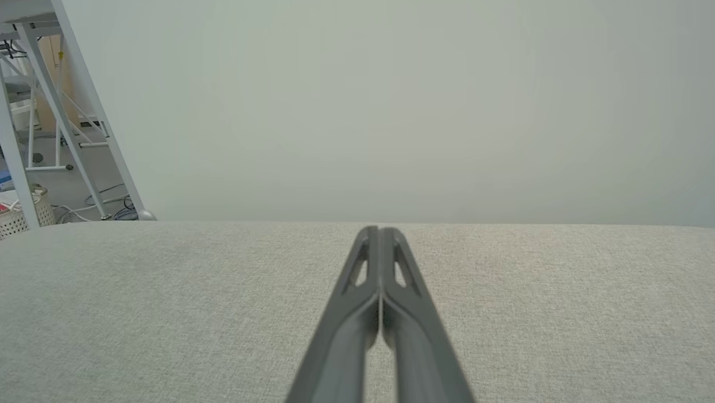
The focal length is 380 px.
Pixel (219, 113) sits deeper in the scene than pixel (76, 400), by 440 millimetres.
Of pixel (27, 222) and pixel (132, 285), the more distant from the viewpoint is pixel (27, 222).
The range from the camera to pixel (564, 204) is 621 millimetres.
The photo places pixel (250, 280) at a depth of 380 millimetres.
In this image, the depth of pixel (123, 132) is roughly 796 millimetres.
